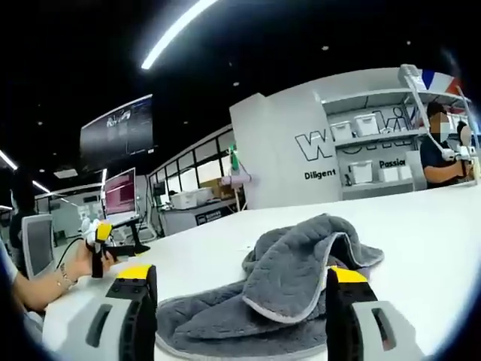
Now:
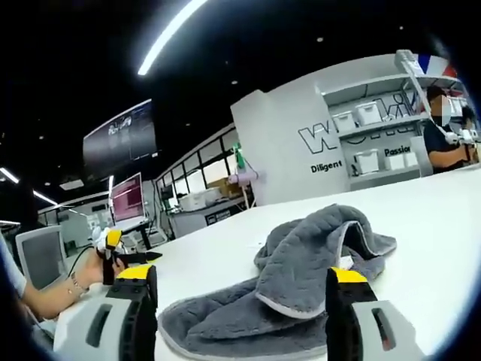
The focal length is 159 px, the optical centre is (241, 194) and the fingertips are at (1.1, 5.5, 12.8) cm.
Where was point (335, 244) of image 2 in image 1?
[322, 253]
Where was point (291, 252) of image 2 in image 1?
[279, 259]
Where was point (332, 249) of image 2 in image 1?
[319, 258]
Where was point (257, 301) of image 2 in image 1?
[243, 304]
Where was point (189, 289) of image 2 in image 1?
[178, 287]
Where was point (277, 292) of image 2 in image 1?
[263, 296]
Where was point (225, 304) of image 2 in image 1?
[212, 305]
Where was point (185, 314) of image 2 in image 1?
[173, 313]
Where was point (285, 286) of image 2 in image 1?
[271, 291]
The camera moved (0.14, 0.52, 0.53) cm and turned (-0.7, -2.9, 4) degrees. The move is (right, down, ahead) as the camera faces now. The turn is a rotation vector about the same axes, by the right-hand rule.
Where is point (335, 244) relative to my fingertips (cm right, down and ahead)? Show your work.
Match in image 1: (322, 253)
Lens distortion: too large to triangulate
Depth by eye: about 17.7 cm
Right of the camera: about 12.4 cm
Down from the camera: about 6.6 cm
From the fingertips = (right, down, depth) - fingertips = (12.4, 6.6, 17.7) - (1.1, 5.5, 12.8) = (11.3, 1.1, 4.9) cm
Between the fingers? no
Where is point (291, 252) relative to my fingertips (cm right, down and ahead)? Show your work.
Match in image 1: (279, 259)
Lens distortion: small
Without the rotation = (279, 259) rotated by (0.7, 2.9, -4) degrees = (292, 255)
Parallax in y = 255 - 252 = 3 px, too small to triangulate
Depth by eye: about 17.9 cm
Right of the camera: about 6.1 cm
Down from the camera: about 7.1 cm
From the fingertips = (right, down, depth) - fingertips = (6.1, 7.1, 17.9) - (1.1, 5.5, 12.8) = (5.0, 1.6, 5.1) cm
Between the fingers? no
